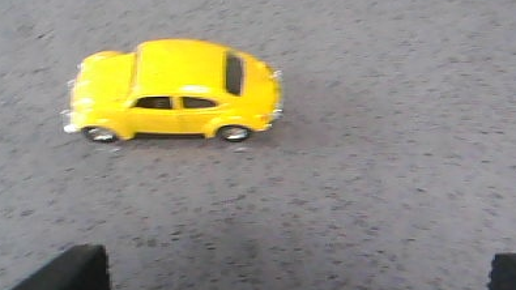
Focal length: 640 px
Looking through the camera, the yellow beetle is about 31.2 cm away.
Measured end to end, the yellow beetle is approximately 10.7 cm.
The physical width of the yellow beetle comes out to 4.8 cm.
